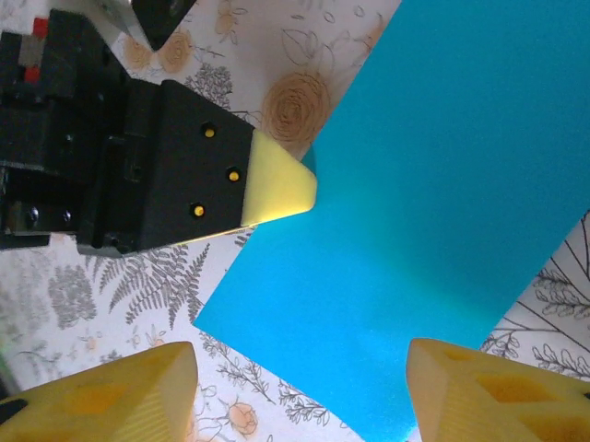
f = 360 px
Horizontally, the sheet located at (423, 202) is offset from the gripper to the right.
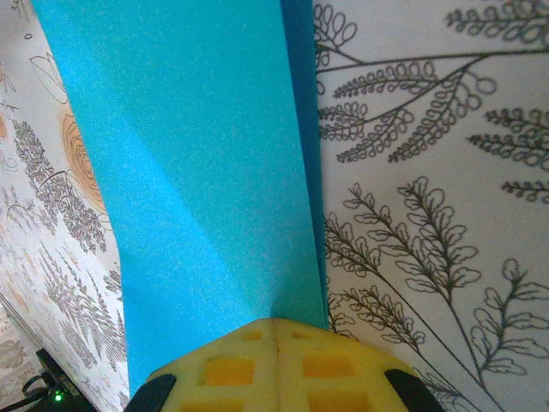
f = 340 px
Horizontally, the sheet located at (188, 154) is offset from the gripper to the left.
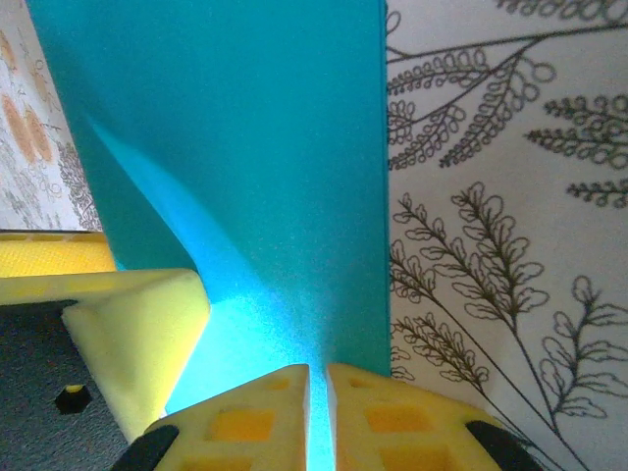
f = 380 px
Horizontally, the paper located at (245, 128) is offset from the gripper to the left.
